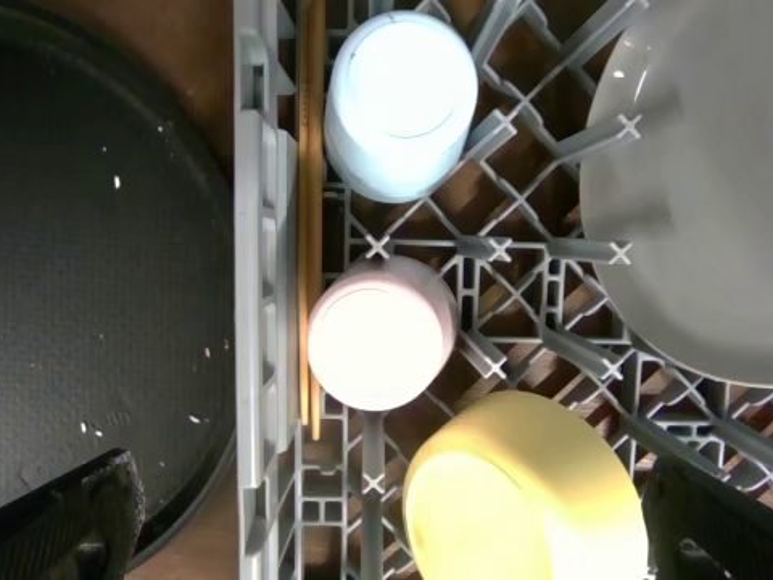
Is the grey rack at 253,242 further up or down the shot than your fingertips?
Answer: Up
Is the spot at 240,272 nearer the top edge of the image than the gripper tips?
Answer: Yes
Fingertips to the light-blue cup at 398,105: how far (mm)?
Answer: 150 mm
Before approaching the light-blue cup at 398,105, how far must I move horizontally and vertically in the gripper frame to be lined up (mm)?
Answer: Right by 4 mm / up by 52 mm
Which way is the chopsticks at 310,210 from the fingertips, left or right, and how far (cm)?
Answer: Left by 4.3 cm
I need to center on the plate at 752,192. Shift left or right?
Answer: Right
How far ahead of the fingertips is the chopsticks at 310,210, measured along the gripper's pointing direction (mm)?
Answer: 208 mm
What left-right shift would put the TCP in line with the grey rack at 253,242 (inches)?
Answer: Left by 2.2 in
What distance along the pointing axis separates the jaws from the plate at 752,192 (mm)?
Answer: 150 mm
